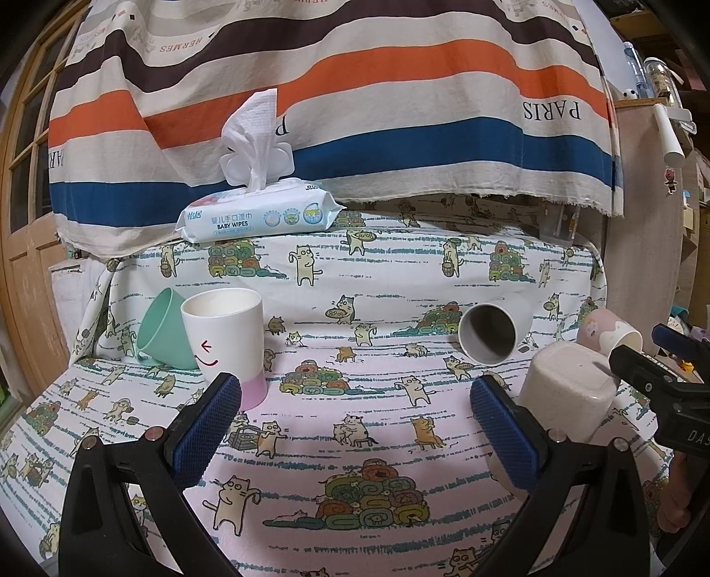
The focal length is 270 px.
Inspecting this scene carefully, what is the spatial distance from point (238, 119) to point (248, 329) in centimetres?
26.0

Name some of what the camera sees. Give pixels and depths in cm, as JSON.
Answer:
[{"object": "green cup", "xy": [161, 331], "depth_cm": 24.6}, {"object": "upright smiley cup", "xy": [223, 342], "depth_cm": 20.3}]

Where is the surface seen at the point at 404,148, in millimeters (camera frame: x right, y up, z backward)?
(73, 215, -350)

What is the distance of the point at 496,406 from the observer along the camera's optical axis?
8.2 cm

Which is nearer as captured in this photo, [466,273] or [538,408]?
[538,408]

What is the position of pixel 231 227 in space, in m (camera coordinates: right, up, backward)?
(-0.150, 0.085, -0.304)

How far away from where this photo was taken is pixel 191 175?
34.8 cm

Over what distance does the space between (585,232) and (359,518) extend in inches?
25.89

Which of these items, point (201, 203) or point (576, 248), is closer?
point (201, 203)

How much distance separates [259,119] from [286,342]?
11.69 inches

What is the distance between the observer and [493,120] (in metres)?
0.275

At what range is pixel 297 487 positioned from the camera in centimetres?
16.0

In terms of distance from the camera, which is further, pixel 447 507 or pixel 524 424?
pixel 447 507

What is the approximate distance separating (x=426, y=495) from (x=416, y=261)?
275 millimetres

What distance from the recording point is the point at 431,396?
0.264m

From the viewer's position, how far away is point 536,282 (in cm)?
38.9

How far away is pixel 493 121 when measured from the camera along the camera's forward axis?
0.906 ft

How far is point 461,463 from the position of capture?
0.177m
